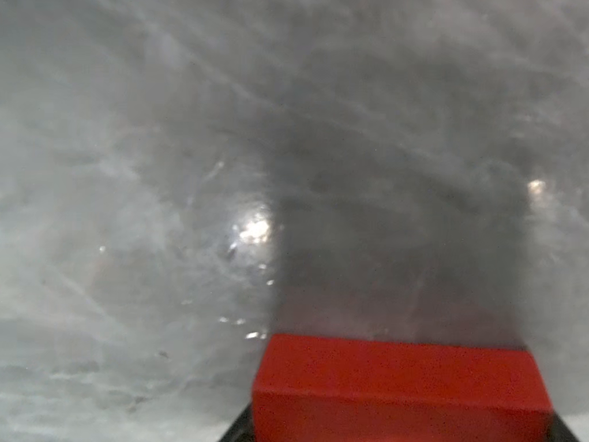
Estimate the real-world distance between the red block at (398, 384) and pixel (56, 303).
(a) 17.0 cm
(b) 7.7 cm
(b) 7.7 cm
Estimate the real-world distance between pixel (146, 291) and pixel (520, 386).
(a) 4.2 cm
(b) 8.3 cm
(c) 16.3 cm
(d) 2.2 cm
(b) 8.3 cm
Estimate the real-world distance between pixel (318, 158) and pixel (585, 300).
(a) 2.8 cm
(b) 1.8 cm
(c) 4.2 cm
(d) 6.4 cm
(d) 6.4 cm
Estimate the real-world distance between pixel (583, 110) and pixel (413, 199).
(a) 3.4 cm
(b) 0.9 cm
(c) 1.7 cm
(a) 3.4 cm
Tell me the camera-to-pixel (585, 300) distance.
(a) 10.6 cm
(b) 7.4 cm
(b) 7.4 cm
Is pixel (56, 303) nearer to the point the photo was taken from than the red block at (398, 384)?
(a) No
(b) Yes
(a) No
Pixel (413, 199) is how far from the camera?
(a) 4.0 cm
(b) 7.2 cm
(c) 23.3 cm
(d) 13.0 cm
(b) 7.2 cm
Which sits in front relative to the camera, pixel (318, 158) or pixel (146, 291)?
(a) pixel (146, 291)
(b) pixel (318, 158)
(b) pixel (318, 158)
